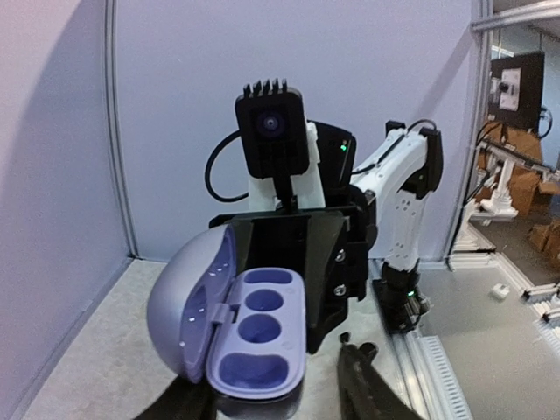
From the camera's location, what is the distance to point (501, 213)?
115.2cm

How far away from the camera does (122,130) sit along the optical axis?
0.768 m

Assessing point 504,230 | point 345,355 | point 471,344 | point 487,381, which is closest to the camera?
point 345,355

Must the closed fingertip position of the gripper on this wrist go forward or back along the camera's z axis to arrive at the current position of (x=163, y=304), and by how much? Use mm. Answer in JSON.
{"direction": "back", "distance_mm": 22}

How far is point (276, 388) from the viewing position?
2.54 inches

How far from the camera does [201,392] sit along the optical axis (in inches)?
2.66

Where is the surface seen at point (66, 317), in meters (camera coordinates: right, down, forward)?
(-0.508, 0.267, 0.558)

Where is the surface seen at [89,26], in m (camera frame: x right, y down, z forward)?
(-0.486, -0.464, 0.569)

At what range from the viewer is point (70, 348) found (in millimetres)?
498

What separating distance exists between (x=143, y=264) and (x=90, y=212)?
0.233 meters

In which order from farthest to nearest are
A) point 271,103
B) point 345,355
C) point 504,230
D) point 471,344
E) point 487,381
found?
1. point 504,230
2. point 471,344
3. point 487,381
4. point 271,103
5. point 345,355

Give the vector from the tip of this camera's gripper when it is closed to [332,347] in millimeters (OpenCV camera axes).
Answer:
(114, 245, 479)

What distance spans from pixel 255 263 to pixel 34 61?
63.8 centimetres

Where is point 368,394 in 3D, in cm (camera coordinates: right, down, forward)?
(2.3, 4.8, 6.3)

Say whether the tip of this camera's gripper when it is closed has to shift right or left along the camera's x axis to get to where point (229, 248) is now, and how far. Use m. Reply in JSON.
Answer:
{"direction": "left", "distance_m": 0.019}

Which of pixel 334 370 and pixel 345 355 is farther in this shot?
pixel 334 370

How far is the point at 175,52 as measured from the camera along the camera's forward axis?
679 millimetres

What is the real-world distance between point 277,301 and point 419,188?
1.499ft

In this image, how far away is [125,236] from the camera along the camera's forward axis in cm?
87.6

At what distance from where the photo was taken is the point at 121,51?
2.224 ft

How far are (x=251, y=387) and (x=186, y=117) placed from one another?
77.4 centimetres

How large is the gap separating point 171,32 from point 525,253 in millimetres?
3376

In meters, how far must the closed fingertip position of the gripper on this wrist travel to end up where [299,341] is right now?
0.023

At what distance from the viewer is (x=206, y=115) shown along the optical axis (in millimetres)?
743

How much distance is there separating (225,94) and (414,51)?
0.504 m

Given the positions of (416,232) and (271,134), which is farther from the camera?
(416,232)

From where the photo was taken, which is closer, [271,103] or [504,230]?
[271,103]
